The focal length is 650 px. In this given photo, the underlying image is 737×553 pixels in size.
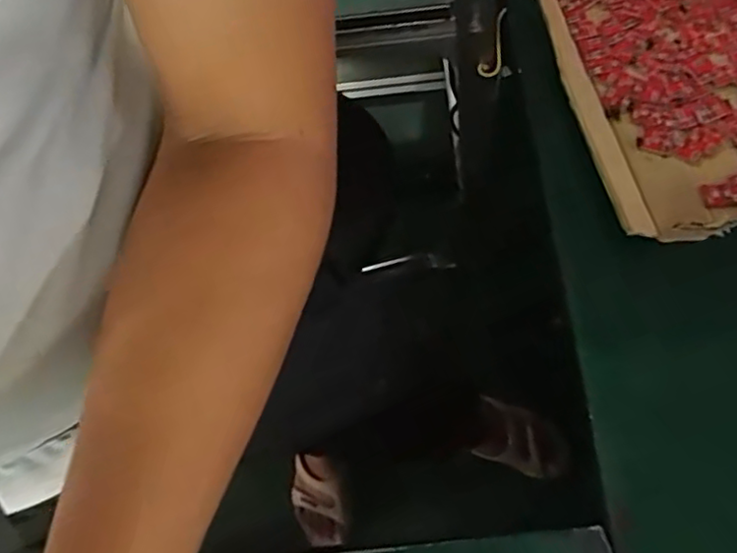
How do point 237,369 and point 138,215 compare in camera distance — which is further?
point 138,215

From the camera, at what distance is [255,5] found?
23.6cm

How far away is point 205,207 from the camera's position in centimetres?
25.7

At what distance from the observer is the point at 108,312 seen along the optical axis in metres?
0.278

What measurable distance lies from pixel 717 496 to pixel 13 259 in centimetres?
41.4

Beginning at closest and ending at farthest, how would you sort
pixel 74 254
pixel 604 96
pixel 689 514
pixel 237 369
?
pixel 237 369 → pixel 74 254 → pixel 689 514 → pixel 604 96

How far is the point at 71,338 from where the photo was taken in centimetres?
28.6

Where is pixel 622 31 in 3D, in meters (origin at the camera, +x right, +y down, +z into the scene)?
(0.225, -0.217, 0.535)

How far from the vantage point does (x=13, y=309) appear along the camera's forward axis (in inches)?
10.53

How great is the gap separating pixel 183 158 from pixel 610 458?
1.070 feet

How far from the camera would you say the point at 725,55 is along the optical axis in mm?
509

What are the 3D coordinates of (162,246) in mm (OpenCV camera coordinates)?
(-80, -13, 264)

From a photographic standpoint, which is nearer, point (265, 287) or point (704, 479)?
point (265, 287)

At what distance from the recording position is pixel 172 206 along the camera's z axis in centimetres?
26.6

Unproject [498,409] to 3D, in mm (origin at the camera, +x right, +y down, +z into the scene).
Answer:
(225, 223, 1125)

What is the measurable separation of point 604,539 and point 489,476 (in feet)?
2.393

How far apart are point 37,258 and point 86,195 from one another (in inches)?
1.19

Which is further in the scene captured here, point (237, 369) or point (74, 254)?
point (74, 254)

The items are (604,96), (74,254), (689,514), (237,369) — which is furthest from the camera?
(604,96)

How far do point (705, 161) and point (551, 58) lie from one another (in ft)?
0.494

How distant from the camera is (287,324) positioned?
26.9 centimetres

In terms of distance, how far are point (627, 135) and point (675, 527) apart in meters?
0.286

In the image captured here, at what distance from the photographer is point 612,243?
47.6 centimetres
